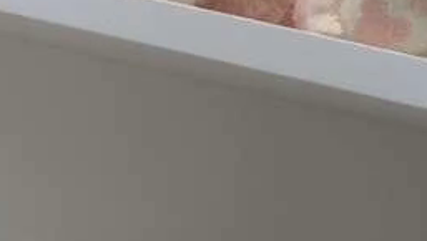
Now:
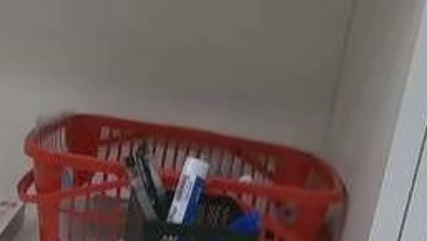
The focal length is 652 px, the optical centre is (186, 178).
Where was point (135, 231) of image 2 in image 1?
out of view
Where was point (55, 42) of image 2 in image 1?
out of view
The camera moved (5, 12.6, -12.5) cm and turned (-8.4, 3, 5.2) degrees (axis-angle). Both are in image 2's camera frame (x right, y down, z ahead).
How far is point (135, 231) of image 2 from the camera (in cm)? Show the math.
Match in image 1: out of view, so can't triangulate
Estimated depth: about 40.3 cm
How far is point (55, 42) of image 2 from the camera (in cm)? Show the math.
Match in image 1: out of view, so can't triangulate
Estimated depth: about 63.1 cm
